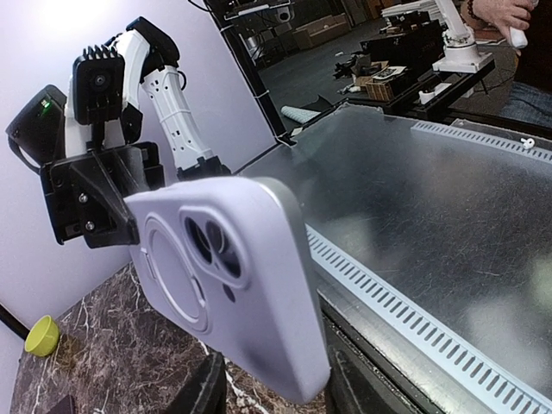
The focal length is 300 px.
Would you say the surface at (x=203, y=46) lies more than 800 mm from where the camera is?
no
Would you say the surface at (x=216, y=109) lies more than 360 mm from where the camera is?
yes
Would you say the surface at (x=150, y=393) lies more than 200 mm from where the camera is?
yes
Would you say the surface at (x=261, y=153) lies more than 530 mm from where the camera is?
yes
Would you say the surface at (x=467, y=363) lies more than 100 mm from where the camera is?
yes
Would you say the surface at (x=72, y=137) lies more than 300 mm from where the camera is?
no
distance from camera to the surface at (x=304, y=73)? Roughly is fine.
4734 mm or so.
